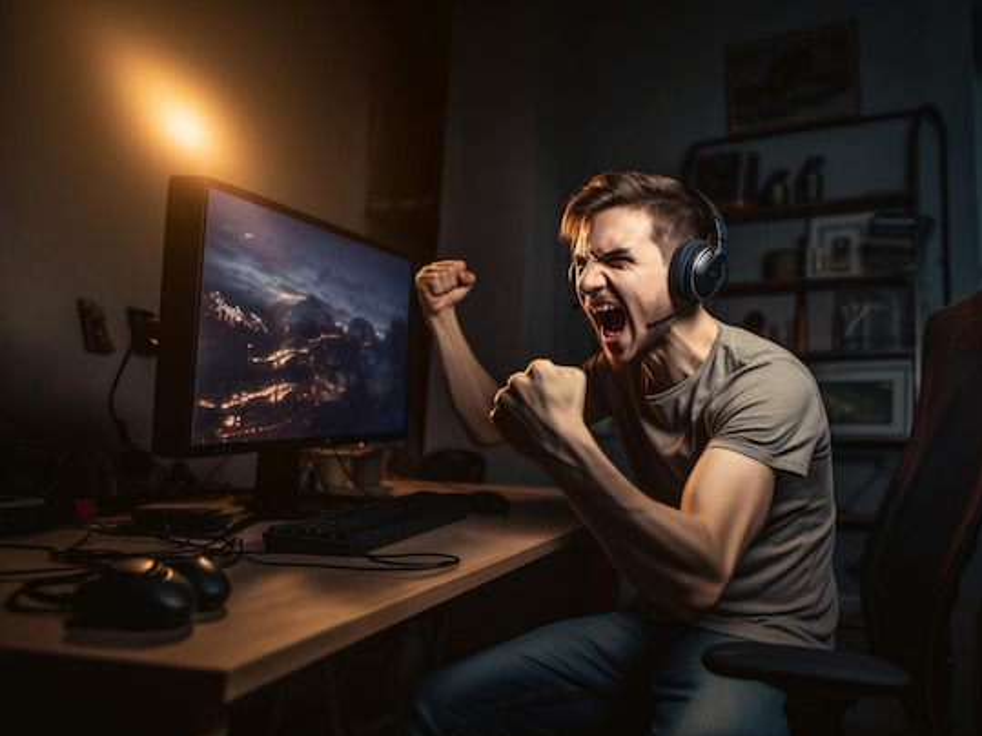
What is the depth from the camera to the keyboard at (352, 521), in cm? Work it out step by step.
Edges: (265, 551), (466, 504)
True size across the line of sight ≈ 29.8 cm
Size in pixels = √((466 - 265)² + (551 - 504)²) = 206 px
Focal length ≈ 710 px
Depth = focal length · true size / size in pixels = 710 · 29.8 / 206 = 102.7 cm
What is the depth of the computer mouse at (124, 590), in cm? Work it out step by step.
Edges: (73, 592), (195, 599)
True size across the line of sight ≈ 10.5 cm
Size in pixels = √((195 - 73)² + (599 - 592)²) = 122 px
Depth = focal length · true size / size in pixels = 710 · 10.5 / 122 = 61.1 cm
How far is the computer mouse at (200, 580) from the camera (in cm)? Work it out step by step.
Edges: (185, 556), (220, 611)
True size across the line of sight ≈ 6.2 cm
Size in pixels = √((220 - 185)² + (611 - 556)²) = 65 px
Depth = focal length · true size / size in pixels = 710 · 6.2 / 65 = 67.7 cm
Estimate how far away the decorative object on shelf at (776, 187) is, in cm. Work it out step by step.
Edges: (775, 169), (775, 205)
True size across the line of sight ≈ 15.0 cm
Size in pixels = 205 - 169 = 36 px
Depth = focal length · true size / size in pixels = 710 · 15.0 / 36 = 295.8 cm
